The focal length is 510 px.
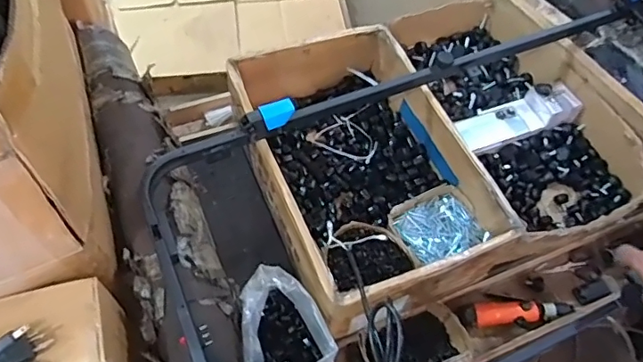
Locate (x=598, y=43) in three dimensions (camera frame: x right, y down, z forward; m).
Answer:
(0.601, -0.298, 1.110)

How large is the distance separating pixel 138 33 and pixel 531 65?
4.947 ft

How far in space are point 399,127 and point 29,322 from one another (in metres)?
0.740

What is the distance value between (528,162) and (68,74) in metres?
0.850

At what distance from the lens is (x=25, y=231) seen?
0.564m

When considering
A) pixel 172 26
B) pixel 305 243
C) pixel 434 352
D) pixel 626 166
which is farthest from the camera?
pixel 172 26

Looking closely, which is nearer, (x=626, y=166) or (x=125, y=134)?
(x=125, y=134)

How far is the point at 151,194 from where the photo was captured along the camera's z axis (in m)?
0.753

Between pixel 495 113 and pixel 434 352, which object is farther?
pixel 495 113

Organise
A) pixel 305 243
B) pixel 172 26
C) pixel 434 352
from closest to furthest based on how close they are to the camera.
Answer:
1. pixel 305 243
2. pixel 434 352
3. pixel 172 26

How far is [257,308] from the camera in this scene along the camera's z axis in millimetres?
736

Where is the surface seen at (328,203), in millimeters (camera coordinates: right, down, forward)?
(13, 44, 992)

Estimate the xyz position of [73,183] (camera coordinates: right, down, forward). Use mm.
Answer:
(-296, 3, 612)

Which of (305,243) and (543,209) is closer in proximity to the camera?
(305,243)

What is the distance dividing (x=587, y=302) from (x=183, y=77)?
1.512 metres

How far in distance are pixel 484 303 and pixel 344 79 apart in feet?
1.766

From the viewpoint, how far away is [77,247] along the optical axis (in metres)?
0.625

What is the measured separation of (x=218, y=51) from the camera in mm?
1958

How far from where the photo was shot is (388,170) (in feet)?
3.334

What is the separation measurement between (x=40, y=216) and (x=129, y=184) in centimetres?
23.3

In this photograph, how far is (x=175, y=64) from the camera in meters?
1.905

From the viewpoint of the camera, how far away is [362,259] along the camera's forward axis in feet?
2.887

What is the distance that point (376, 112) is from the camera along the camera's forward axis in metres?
1.094
